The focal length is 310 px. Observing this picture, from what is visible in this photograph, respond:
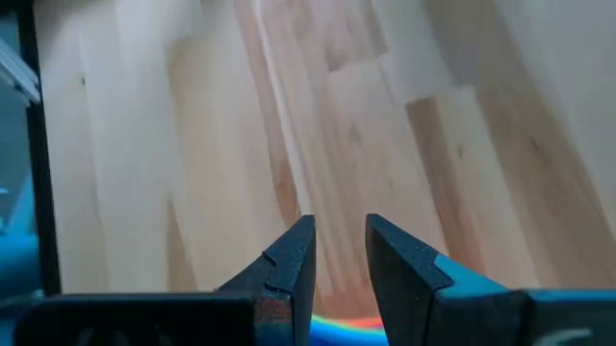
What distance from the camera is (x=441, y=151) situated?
7.97 inches

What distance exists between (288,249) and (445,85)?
178 mm

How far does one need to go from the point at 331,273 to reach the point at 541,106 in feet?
0.56

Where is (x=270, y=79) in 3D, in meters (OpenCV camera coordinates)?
(-0.034, -0.073, 0.239)

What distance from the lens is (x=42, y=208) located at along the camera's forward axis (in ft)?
0.93

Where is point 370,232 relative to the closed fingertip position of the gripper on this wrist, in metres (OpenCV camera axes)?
(0.007, 0.000, -0.011)

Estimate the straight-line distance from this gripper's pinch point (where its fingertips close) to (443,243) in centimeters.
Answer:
11.5

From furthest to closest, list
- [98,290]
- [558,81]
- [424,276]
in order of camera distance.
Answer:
[98,290] → [558,81] → [424,276]

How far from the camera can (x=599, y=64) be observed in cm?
18.4

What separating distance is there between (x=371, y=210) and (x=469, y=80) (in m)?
0.11

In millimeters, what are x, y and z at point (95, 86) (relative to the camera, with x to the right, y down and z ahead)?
(-203, -81, 285)

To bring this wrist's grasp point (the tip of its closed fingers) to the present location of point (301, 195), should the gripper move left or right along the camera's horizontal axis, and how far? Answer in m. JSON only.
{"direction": "left", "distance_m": 0.020}

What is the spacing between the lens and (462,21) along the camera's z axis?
20.7cm

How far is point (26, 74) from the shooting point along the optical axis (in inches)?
11.56

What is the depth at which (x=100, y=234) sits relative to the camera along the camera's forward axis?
0.871 ft

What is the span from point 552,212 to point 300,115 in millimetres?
172

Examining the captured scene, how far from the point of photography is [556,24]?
192 mm

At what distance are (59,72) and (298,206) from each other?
27.6 cm

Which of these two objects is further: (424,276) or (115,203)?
(115,203)

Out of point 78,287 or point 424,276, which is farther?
point 78,287

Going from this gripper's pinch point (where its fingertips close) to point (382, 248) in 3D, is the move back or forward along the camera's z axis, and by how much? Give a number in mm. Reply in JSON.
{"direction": "back", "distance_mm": 24}

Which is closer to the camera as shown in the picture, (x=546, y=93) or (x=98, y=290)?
(x=546, y=93)

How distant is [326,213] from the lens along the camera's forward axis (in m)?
0.22

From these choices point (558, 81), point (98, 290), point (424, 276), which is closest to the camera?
point (424, 276)

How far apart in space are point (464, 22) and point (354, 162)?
0.390 ft

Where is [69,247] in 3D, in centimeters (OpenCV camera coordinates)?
(-21.7, 6.5, 27.2)

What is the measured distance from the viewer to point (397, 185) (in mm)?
207
